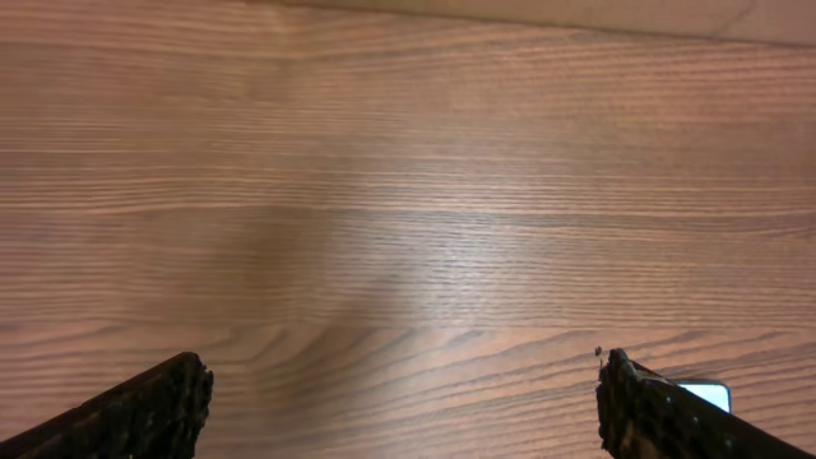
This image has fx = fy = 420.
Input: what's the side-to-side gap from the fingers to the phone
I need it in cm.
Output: Right: 24.0 cm
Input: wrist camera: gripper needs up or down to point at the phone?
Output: Down
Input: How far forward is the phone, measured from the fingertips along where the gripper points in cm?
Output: About 16.5 cm
